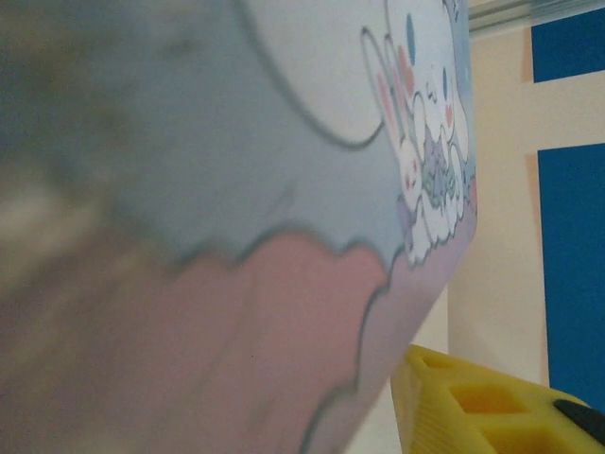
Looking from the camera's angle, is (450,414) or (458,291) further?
(458,291)

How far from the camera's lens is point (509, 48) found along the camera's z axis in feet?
1.99

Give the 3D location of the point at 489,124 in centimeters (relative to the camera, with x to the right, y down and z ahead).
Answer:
(30.4, -16.4, 60.4)

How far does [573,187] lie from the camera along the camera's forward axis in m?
0.54

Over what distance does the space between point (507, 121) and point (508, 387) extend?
63.0 centimetres

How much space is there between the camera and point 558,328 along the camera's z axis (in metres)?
0.52

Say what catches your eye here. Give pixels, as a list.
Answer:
- tin (284, 142)

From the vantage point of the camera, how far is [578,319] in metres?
0.51

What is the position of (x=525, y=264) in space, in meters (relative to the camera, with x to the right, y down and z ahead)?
(0.331, 0.059, 0.550)

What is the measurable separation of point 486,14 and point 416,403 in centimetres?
71.1

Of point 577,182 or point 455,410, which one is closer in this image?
point 455,410

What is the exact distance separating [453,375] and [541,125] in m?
0.63

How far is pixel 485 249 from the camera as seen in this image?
1.896ft

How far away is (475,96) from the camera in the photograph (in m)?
0.62

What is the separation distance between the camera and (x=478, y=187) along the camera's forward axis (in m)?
0.60

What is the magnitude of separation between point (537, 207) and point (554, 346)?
0.658 ft

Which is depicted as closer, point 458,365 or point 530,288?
point 458,365

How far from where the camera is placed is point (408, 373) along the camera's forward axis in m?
0.08
